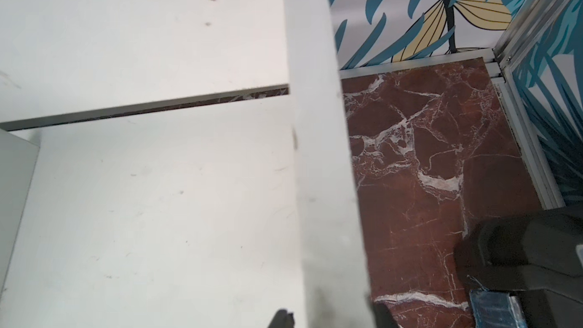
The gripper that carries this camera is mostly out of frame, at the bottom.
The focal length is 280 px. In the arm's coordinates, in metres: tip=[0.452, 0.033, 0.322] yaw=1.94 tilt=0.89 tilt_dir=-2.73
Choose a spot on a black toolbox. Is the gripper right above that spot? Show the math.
Black toolbox: pixel (565, 256)
Spot straight below the gripper: (335, 309)
Error right in the picture ≈ 0.174 m
Error up in the picture ≈ 0.032 m
Picture right, in the arm's axes = (cos(yaw), sin(yaw)) = (cos(1.94), sin(1.94)) = (-0.361, 0.933)
Picture up, in the arm's axes = (-sin(yaw), cos(yaw)) = (-0.933, -0.361)
Move = error right * picture right + error up * picture up = 0.174 * (-0.361, 0.933) + 0.032 * (-0.933, -0.361) = (-0.093, 0.151) m
Goal = tip + move = (0.452, 0.033) + (-0.093, 0.151) = (0.359, 0.184) m
Distance to move = sqrt((-0.093)^2 + 0.151^2) = 0.177 m
Lined up (within 0.02 m)? 0.177 >= 0.02, so no
